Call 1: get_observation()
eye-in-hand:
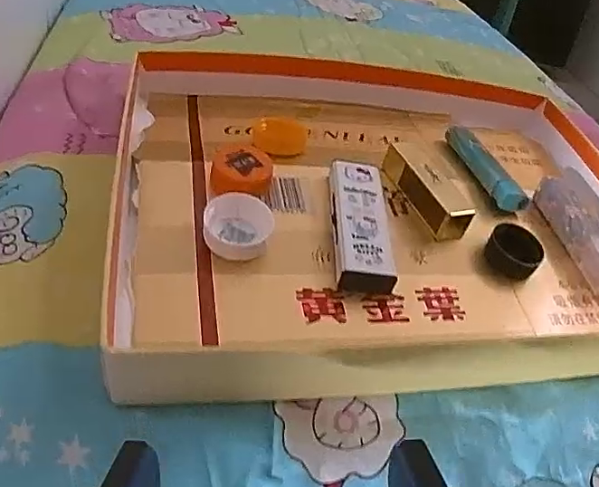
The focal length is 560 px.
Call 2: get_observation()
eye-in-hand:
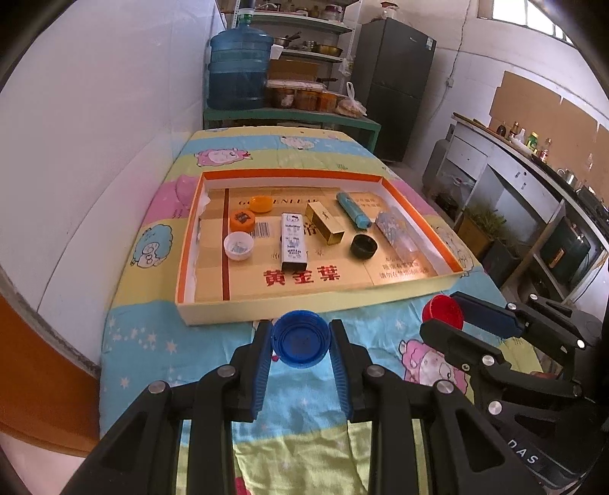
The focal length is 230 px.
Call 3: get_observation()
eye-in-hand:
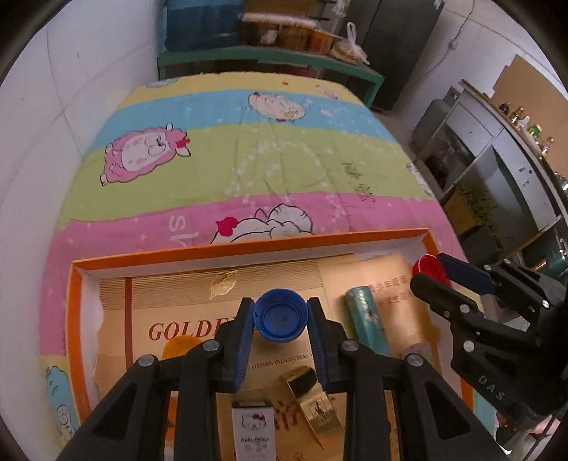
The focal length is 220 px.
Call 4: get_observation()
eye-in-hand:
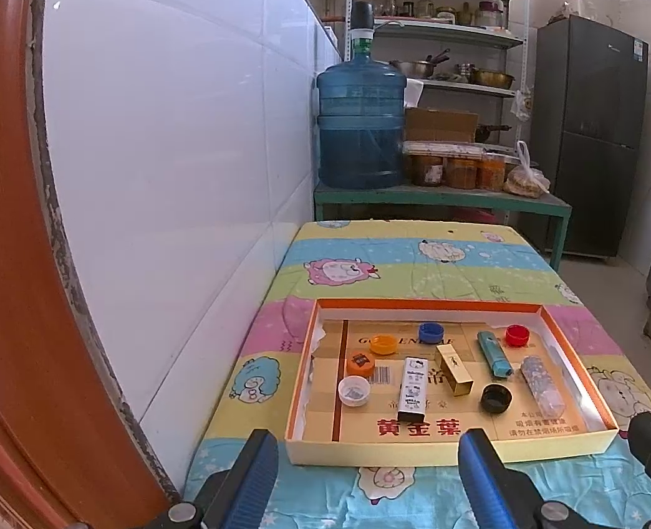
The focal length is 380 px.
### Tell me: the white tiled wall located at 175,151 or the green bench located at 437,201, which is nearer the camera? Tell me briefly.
The white tiled wall sits closer.

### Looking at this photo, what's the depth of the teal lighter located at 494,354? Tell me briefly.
The depth is 38.3 centimetres.

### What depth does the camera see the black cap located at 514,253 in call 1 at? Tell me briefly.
Looks like 27.8 centimetres.

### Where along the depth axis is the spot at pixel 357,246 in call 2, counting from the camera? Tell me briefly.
25.8 centimetres or so.

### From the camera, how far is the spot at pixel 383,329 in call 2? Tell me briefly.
Somewhere near 20.2 centimetres.

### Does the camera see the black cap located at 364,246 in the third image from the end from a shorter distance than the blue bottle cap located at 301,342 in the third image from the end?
No.

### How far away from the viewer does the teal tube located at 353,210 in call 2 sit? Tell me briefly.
30.2 centimetres from the camera.

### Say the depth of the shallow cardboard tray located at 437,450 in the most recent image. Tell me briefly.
Roughly 26.4 centimetres.

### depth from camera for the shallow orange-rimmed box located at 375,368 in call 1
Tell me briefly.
It's about 18.8 centimetres away.

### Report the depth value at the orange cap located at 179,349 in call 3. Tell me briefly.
I'd say 11.1 centimetres.

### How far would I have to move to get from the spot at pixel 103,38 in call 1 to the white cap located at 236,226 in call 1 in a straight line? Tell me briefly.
27.4 centimetres or so.

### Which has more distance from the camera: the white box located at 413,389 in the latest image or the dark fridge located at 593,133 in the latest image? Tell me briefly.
The dark fridge, it's more distant.

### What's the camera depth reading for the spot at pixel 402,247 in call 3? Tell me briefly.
That's 18.7 centimetres.

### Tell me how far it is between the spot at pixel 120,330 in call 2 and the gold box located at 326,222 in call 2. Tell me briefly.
Around 24.4 centimetres, point to point.

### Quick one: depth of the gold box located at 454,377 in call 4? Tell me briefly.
Its depth is about 34.9 centimetres.

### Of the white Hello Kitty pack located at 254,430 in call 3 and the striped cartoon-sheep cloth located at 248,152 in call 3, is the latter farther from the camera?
Yes.

